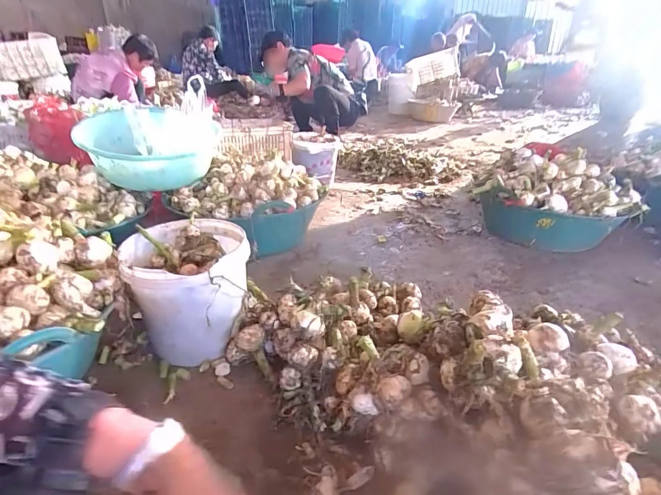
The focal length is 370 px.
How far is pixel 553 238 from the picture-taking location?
4.084ft

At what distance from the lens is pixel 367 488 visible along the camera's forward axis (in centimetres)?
53.9

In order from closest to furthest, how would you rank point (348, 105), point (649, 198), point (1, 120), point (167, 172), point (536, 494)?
point (536, 494)
point (167, 172)
point (649, 198)
point (1, 120)
point (348, 105)

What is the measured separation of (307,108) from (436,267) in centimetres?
184.7

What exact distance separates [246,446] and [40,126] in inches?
71.22

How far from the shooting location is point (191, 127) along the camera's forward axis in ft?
4.081

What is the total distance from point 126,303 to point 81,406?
1.457 ft

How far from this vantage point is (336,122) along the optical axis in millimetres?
2246

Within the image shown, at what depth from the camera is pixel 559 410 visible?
0.432 m

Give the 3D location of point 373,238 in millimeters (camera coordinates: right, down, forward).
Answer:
(157, -33, 1355)

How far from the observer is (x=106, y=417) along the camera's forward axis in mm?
308

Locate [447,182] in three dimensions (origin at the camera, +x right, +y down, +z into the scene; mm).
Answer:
(625, -347, 1982)

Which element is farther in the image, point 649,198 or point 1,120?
point 1,120

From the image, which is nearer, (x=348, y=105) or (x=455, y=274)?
(x=455, y=274)

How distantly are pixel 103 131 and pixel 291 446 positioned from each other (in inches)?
43.99

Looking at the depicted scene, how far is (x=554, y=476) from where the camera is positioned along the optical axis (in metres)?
0.373

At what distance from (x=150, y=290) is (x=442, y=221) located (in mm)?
1130

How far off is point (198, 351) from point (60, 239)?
1.100 feet

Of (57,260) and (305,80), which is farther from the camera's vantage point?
(305,80)

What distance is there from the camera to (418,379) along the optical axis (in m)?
0.610

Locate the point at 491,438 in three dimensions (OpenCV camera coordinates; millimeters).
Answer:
(208, 246, 479)

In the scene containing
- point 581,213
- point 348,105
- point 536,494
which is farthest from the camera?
point 348,105

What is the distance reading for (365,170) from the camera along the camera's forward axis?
207.2 cm
